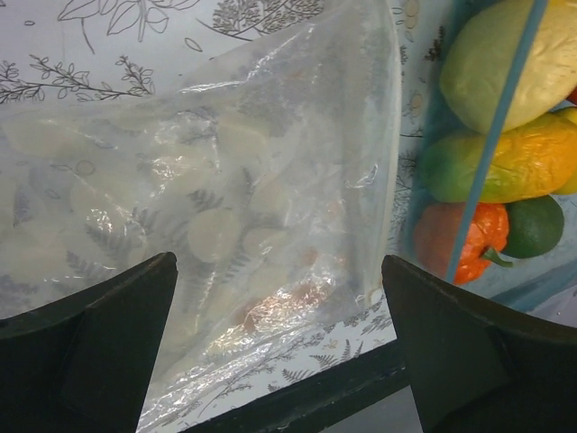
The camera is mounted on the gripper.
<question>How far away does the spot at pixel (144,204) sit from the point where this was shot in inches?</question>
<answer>7.4 in.</answer>
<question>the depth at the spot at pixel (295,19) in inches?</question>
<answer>7.0 in.</answer>
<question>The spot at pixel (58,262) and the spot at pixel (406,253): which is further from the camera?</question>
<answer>The spot at pixel (406,253).</answer>
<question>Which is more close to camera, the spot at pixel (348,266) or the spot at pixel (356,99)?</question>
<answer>The spot at pixel (356,99).</answer>
